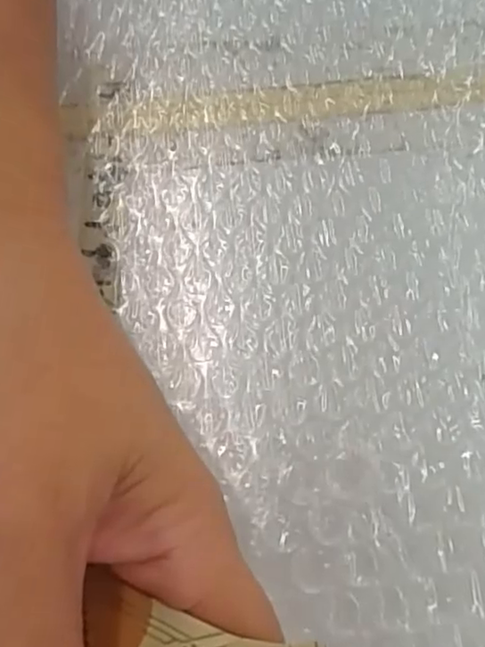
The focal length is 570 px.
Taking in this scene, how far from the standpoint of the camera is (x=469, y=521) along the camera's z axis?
5.64 inches

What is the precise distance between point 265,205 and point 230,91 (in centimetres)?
4.6

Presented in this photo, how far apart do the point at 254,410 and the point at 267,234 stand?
0.052m

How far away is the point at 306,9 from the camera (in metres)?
0.198

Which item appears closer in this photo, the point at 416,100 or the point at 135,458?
the point at 135,458

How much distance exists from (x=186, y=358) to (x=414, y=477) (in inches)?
2.68

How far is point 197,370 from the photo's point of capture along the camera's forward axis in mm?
160

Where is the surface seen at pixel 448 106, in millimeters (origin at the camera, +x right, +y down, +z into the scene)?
(70, -74, 183)

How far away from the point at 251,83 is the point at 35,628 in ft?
0.539

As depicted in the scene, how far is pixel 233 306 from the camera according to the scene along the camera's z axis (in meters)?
0.165

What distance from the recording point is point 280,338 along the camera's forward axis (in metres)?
0.161

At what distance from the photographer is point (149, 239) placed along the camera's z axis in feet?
0.562

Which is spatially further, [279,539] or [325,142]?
[325,142]

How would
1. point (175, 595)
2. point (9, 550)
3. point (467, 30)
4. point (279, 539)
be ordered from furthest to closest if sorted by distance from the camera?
point (467, 30) → point (279, 539) → point (175, 595) → point (9, 550)

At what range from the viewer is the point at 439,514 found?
0.474 ft

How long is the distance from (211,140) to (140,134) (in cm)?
2.4

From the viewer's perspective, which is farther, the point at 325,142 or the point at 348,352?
the point at 325,142

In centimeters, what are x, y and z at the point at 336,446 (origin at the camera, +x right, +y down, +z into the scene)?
(2.6, 3.2, 15.3)

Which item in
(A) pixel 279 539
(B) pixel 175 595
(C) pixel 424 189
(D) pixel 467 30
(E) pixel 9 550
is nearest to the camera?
(E) pixel 9 550

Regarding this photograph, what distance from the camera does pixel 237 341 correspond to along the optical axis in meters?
0.162

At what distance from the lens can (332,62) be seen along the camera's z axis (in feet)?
0.620

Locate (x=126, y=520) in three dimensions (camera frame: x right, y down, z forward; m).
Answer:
(-0.021, 0.036, 0.109)

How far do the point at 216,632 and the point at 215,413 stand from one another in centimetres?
5.4
